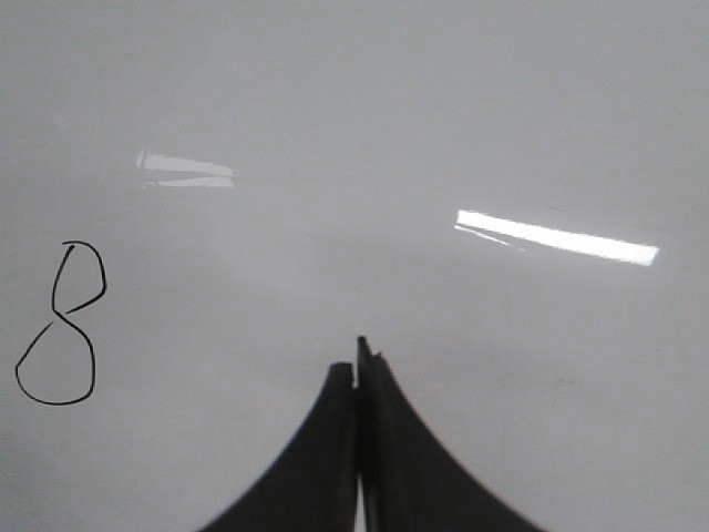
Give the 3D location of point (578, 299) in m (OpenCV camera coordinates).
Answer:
(0.133, 0.027, 0.320)

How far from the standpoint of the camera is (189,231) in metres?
0.392

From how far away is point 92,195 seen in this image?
1.352 ft

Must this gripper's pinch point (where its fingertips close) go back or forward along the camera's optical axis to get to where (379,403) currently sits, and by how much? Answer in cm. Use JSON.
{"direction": "back", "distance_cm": 2.4}

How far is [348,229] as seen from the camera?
0.359m

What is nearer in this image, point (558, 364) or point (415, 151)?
point (558, 364)

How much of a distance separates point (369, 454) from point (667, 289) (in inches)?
11.07

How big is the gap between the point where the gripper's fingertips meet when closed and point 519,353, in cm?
23.3

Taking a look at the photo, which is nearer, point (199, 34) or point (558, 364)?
point (558, 364)

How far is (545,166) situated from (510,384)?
0.131 m

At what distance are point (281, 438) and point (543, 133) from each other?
25.4 centimetres

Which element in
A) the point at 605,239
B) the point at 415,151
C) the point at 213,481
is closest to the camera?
the point at 605,239

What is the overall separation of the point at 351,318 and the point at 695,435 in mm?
203

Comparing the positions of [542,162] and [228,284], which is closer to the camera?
[542,162]

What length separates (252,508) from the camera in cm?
6.6

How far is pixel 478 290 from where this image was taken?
1.099 feet

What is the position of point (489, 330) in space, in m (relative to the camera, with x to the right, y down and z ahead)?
(0.084, 0.047, 0.332)

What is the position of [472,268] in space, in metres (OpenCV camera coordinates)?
(0.075, 0.010, 0.337)

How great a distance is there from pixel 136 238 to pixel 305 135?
148 millimetres

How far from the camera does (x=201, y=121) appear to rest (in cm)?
39.0

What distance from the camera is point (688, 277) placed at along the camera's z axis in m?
0.306

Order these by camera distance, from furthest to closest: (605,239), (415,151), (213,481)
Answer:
(213,481), (415,151), (605,239)

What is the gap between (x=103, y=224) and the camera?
41.0 centimetres

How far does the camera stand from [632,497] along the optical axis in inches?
12.02

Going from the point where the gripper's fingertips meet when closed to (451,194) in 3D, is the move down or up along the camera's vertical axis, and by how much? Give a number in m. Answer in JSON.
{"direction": "up", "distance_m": 0.069}

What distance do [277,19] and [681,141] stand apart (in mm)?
263

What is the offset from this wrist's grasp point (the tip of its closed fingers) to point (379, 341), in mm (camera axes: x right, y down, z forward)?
(15, 25, 232)
